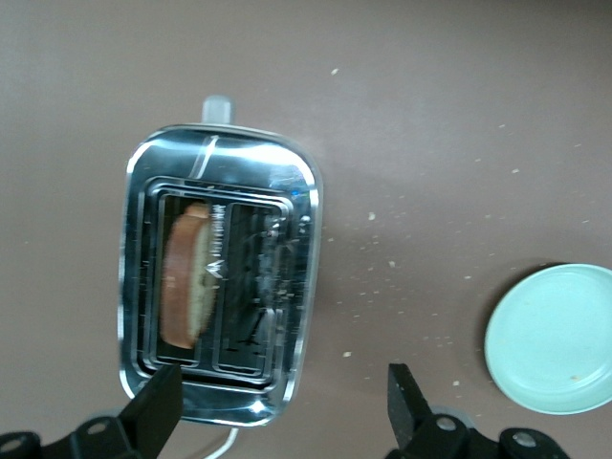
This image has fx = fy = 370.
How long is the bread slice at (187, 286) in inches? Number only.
4.2
